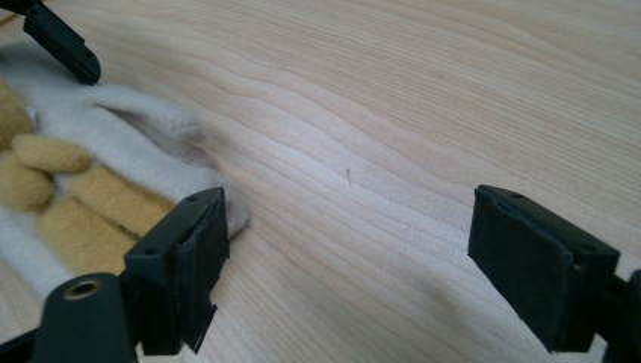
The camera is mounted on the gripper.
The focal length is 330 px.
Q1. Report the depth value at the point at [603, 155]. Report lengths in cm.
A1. 14.3 centimeters.

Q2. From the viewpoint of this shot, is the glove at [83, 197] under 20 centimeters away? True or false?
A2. True.

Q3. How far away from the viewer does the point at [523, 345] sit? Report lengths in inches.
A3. 4.4 inches.

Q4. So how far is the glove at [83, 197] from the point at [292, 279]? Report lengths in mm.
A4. 92 millimeters.

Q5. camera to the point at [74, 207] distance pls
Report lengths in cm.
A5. 13.3 centimeters.

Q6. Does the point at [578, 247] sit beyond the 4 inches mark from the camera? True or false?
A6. False.

